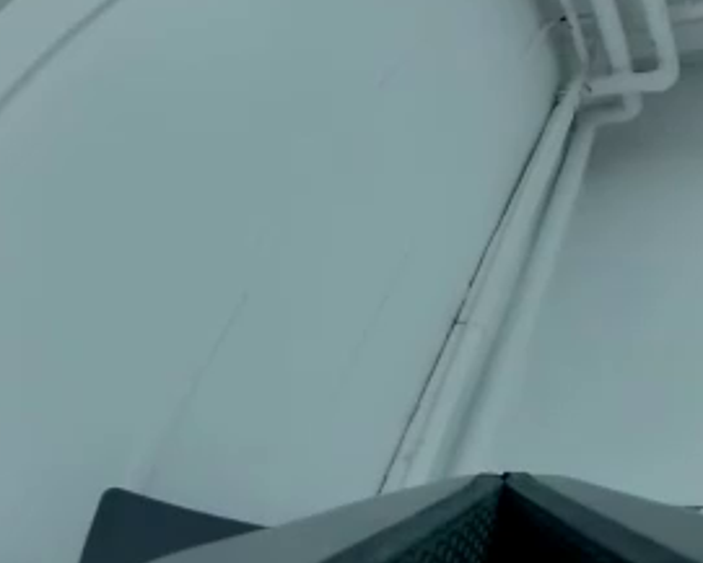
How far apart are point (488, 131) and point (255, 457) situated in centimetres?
106.9

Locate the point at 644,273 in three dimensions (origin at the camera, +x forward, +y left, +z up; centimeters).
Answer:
(100.9, -91.9, 2.8)

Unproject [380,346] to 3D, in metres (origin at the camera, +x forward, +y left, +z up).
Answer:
(0.905, -0.061, -0.148)

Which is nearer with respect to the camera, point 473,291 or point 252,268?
point 252,268

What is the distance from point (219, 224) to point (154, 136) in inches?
6.78

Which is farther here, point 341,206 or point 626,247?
point 626,247

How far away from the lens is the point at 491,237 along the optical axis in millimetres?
1145

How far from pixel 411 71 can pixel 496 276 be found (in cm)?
59.8

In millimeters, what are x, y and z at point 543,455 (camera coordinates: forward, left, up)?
(930, -497, -491)

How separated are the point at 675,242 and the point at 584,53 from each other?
938 mm

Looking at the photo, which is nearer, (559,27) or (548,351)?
(548,351)

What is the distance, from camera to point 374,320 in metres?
0.89

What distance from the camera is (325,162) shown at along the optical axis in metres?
0.80

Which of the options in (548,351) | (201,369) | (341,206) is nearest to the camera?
(201,369)

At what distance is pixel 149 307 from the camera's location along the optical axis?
2.057 ft

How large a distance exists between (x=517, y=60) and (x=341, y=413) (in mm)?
1277

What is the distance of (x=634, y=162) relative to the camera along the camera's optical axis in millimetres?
1301

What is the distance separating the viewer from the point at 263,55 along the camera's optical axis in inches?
27.58

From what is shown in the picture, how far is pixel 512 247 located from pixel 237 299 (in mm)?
782

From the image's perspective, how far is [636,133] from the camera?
54.62 inches

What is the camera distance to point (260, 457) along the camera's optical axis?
0.74 metres

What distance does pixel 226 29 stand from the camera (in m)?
0.66

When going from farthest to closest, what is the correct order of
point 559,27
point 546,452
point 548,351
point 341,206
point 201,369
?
point 559,27 > point 548,351 > point 546,452 > point 341,206 > point 201,369
